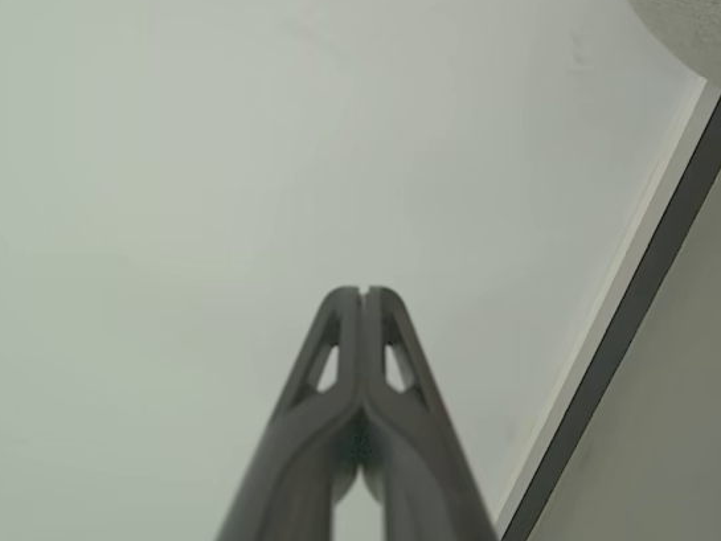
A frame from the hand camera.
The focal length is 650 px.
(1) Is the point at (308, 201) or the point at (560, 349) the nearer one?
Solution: The point at (308, 201).
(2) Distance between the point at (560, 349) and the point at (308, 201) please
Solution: Around 37.5 cm.
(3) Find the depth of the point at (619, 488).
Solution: Around 79.1 cm.
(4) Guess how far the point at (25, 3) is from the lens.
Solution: Around 56.5 cm.
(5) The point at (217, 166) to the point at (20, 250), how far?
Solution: Around 22.8 cm.
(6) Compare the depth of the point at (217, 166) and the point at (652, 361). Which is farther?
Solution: The point at (652, 361).
